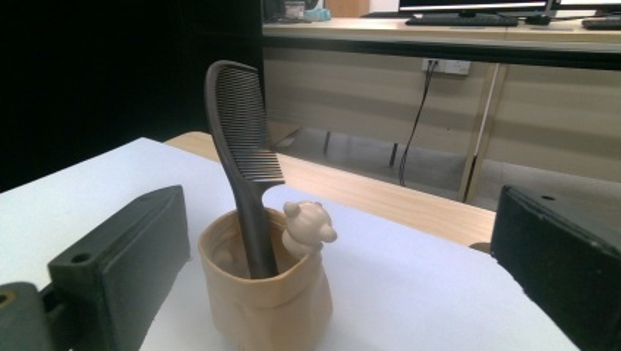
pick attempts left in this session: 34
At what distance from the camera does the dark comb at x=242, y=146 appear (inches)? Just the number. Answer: 9.2
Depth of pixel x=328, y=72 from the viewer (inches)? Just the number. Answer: 59.1
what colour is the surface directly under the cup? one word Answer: White
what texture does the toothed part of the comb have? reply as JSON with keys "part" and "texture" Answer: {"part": "comb teeth", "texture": "fine, closely spaced parallel lines"}
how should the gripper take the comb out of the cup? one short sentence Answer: Grip it gently by the handle and lift it straight up so the cup doesn't tip.
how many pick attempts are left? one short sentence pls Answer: There are 34 pick attempts left.
